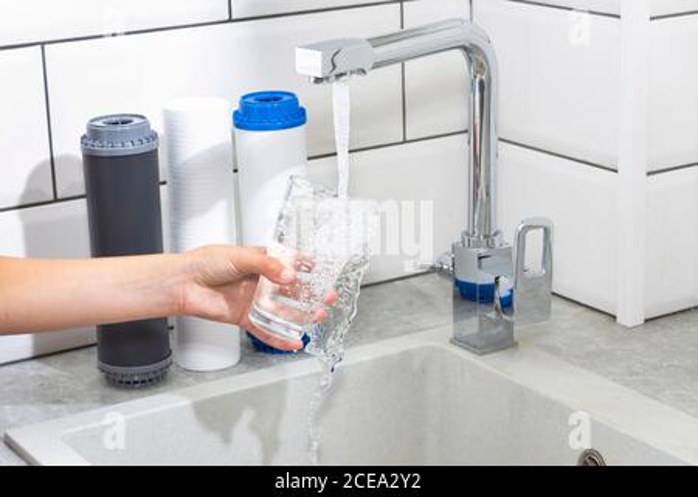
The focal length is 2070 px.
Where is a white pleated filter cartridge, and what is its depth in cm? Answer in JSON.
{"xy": [200, 213], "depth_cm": 192.3}
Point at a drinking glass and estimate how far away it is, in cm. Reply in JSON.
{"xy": [310, 255], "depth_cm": 173.4}
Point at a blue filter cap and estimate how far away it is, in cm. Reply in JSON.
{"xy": [269, 111], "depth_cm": 192.3}
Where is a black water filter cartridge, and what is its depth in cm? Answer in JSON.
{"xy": [124, 236], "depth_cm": 187.9}
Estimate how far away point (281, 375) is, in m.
1.935
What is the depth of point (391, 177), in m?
2.148
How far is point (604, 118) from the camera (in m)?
2.000
